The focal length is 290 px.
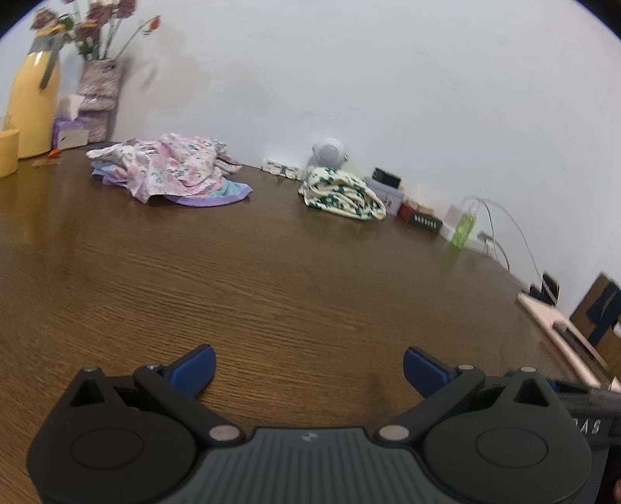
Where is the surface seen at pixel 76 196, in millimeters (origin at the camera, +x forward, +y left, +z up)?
(274, 307, 112)

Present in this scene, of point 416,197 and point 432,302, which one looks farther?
point 416,197

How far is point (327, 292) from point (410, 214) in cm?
49.7

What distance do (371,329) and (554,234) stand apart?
102.9 centimetres

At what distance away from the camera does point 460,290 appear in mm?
392

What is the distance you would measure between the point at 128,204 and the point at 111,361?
250 mm

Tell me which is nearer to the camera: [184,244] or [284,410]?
[284,410]

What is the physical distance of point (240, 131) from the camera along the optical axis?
66.1cm

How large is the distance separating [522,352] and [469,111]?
67.4cm

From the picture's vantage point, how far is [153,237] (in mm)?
253

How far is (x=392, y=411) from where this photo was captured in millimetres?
164

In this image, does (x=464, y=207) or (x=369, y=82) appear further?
(x=464, y=207)

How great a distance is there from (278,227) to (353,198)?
0.213 m

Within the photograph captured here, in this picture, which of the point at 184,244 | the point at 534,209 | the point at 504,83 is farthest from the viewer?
the point at 534,209

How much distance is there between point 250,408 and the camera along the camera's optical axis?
0.455 ft

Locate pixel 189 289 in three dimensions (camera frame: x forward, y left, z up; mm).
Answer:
(205, 91, -6)

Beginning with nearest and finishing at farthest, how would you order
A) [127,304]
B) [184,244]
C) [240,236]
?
[127,304], [184,244], [240,236]

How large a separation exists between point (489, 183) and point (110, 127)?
1.155 metres

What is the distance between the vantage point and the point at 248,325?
7.69 inches

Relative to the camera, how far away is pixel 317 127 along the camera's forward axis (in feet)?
2.167

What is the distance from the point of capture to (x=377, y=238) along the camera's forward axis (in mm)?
469

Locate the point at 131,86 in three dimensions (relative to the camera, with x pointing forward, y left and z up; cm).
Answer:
(56.5, 51.1, 56.0)

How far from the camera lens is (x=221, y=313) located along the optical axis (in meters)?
0.196
